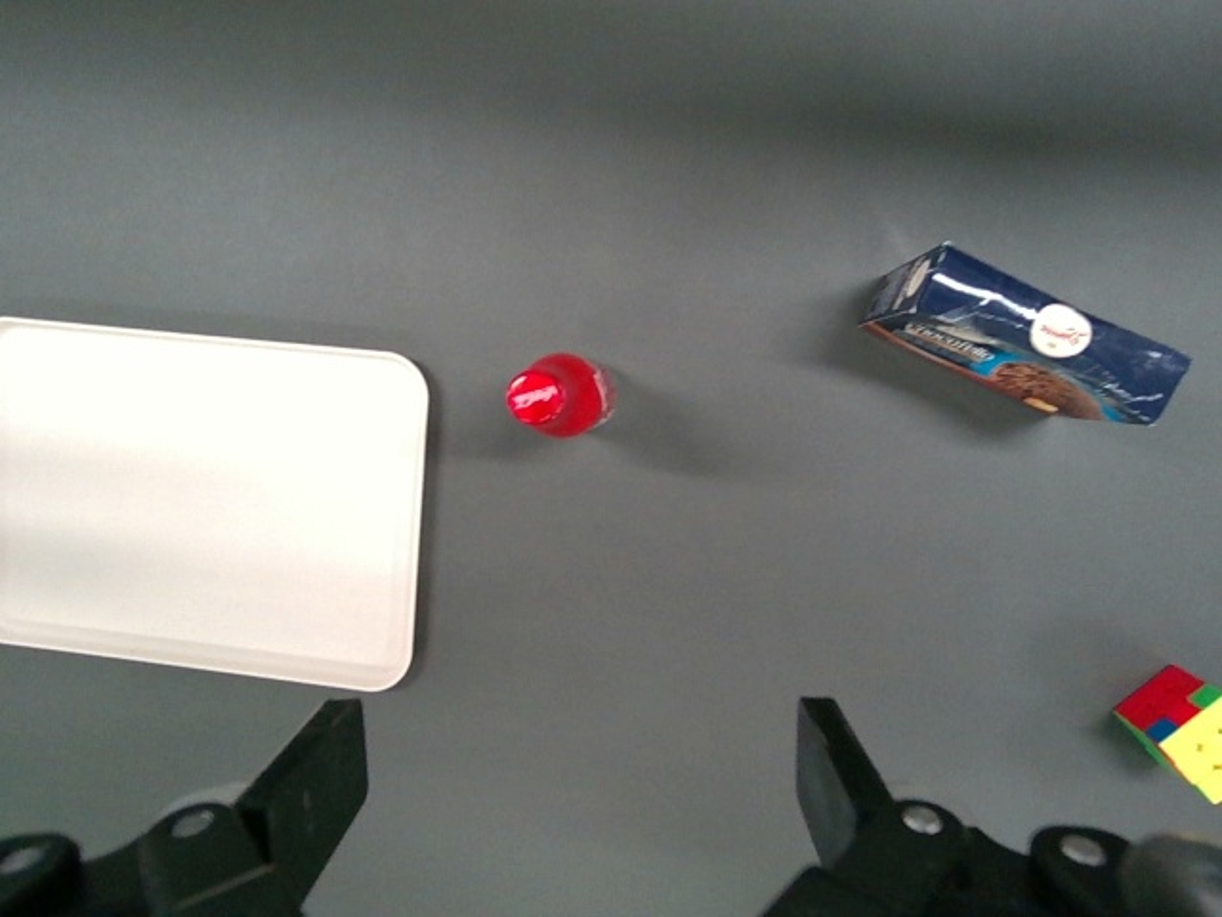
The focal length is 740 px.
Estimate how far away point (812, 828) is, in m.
0.13
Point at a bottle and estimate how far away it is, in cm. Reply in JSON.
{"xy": [562, 396], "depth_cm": 38.2}
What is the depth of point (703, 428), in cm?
55.5
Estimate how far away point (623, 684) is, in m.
0.58
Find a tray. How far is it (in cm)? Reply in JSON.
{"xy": [210, 495], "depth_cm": 58.9}
